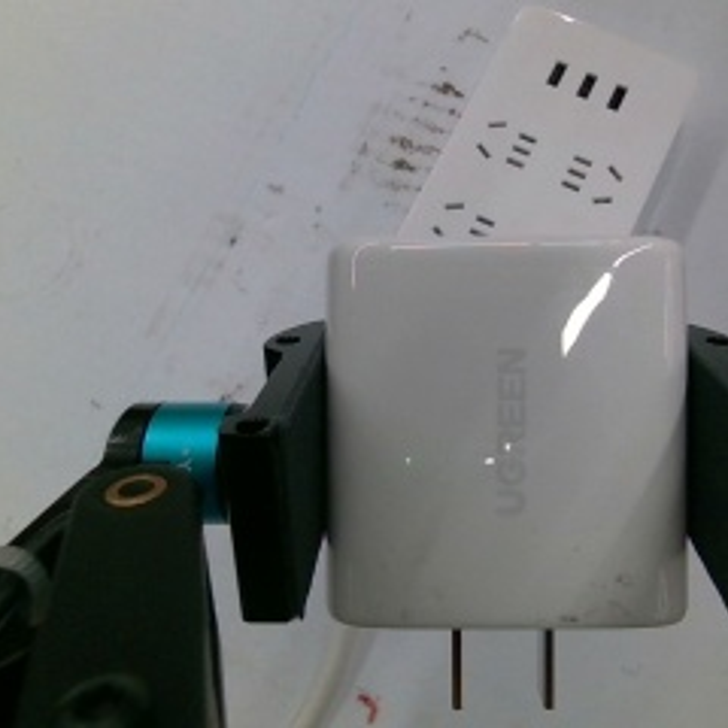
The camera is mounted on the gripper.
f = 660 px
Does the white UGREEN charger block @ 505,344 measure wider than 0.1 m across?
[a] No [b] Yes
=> a
